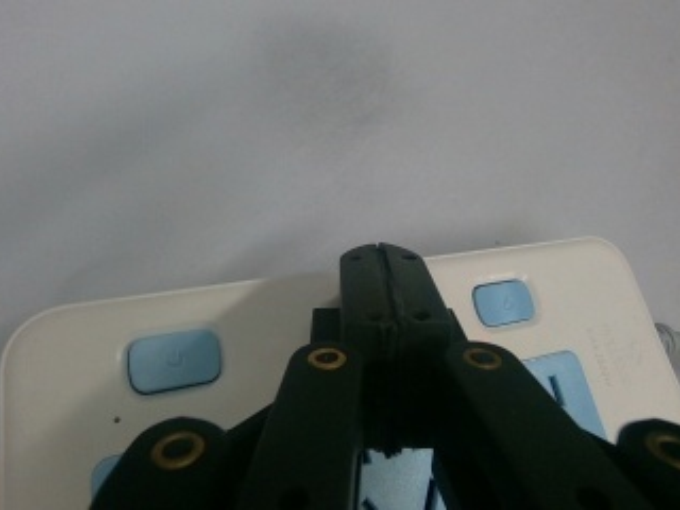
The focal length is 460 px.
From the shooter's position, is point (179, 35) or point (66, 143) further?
point (179, 35)

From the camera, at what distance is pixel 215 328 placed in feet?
0.33

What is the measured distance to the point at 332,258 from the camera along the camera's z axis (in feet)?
0.49

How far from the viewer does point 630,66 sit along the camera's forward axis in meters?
0.23

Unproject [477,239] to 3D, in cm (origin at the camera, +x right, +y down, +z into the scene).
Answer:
(5.0, -0.6, 16.8)

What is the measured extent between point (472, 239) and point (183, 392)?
0.11m

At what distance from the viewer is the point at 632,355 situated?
13.2 cm

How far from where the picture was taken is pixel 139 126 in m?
0.14

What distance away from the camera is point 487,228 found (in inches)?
6.71

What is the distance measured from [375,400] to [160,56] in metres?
0.13

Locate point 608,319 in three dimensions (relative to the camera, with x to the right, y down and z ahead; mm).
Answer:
(78, 19, 134)

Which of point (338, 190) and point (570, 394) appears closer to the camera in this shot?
point (570, 394)

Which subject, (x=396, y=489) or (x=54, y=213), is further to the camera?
(x=54, y=213)

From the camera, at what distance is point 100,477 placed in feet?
0.28

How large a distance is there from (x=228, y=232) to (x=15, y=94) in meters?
0.07

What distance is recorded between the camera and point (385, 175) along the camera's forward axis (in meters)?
0.17

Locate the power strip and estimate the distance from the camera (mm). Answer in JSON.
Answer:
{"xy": [574, 287], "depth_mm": 134}

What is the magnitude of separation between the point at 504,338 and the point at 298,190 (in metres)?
0.08
